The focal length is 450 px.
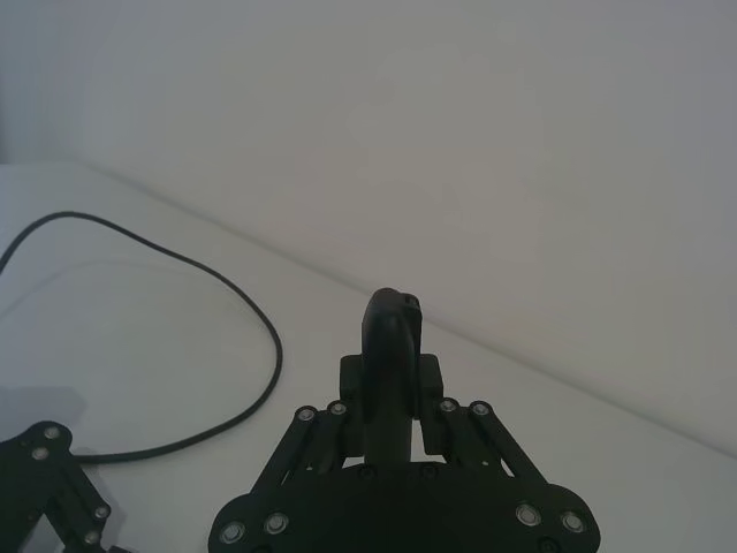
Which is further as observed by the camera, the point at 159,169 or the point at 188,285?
the point at 159,169

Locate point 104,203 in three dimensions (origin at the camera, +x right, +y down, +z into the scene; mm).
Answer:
(-317, -87, 534)

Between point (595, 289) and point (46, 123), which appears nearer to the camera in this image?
point (595, 289)

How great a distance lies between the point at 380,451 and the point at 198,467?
0.17 meters

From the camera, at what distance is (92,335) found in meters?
0.35

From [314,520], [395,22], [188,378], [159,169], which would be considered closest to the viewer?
[314,520]

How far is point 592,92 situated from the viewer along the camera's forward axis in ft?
1.13

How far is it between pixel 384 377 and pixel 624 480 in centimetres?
29.0

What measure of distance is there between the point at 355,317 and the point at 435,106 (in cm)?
20.8

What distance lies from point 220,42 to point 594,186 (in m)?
0.39

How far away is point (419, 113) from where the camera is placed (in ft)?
1.34

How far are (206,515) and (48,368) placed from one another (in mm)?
162

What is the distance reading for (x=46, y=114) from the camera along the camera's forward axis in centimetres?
63.9

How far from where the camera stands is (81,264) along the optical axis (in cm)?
42.0

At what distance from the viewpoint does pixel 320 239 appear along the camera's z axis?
50.8 cm

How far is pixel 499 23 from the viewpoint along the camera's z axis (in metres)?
0.35

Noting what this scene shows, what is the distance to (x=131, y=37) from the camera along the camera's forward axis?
1.684 ft

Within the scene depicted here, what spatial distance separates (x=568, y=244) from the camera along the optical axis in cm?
39.8

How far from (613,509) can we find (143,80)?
2.067ft

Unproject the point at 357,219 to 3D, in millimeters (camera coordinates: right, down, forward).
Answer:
(-14, -60, 479)

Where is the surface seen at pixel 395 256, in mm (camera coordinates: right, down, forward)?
(26, -21, 476)

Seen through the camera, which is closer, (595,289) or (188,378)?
(188,378)

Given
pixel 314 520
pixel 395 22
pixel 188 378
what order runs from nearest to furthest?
1. pixel 314 520
2. pixel 188 378
3. pixel 395 22
